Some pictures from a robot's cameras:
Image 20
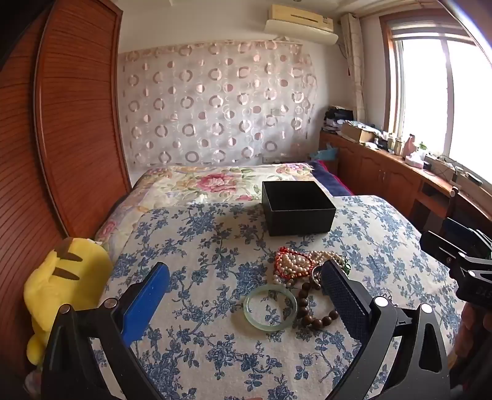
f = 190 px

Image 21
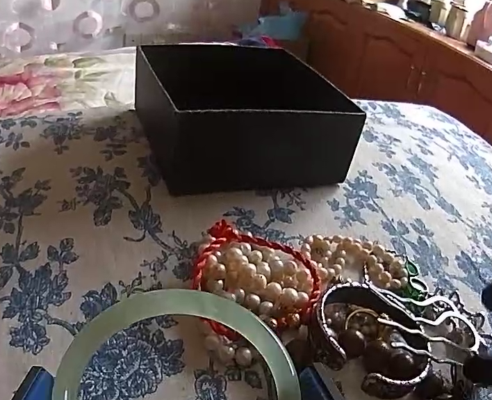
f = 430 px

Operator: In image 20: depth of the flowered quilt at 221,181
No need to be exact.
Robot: approx. 128 cm
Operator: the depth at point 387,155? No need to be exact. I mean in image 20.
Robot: approx. 121 cm
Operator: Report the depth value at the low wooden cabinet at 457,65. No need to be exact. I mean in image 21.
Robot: approx. 132 cm
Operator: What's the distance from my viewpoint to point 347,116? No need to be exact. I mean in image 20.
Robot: approx. 183 cm
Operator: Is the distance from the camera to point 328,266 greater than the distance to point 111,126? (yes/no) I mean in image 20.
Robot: no
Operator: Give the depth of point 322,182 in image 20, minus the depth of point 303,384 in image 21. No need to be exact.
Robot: 117 cm
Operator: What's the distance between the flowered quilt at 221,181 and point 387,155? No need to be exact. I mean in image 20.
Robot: approx. 138 cm
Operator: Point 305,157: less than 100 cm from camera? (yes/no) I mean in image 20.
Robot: no
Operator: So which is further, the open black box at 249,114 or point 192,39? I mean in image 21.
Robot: point 192,39
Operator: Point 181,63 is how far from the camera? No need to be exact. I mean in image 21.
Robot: approx. 33 cm
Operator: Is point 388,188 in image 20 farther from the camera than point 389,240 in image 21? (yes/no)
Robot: yes
